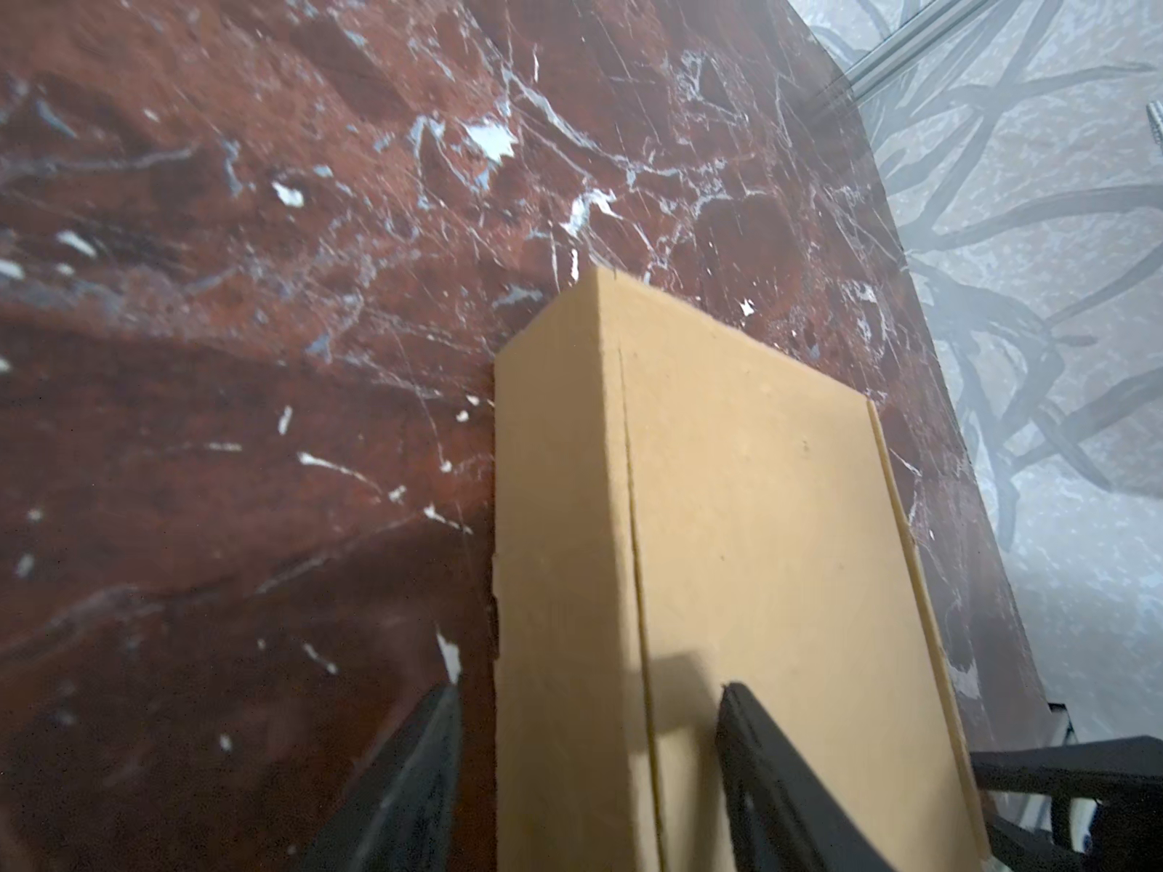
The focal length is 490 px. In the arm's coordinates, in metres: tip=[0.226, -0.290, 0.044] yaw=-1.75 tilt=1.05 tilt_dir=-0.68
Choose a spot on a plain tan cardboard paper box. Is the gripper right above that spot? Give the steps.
Plain tan cardboard paper box: pixel (705, 552)
Spot straight below the gripper: (585, 717)
Error right in the image ≈ 0.022 m
Error up in the image ≈ 0.029 m
Image right, in the arm's axes = (cos(yaw), sin(yaw)) = (cos(-1.75), sin(-1.75)) = (-0.178, -0.984)
Image up, in the arm's axes = (-sin(yaw), cos(yaw)) = (0.984, -0.178)
Move = error right * image right + error up * image up = 0.022 * (-0.178, -0.984) + 0.029 * (0.984, -0.178) = (0.025, -0.027) m
Target = tip + move = (0.226, -0.290) + (0.025, -0.027) = (0.251, -0.317) m
Length of the move = sqrt(0.025^2 + (-0.027)^2) = 0.037 m
Lined up (within 0.02 m)? 0.037 >= 0.02, so no
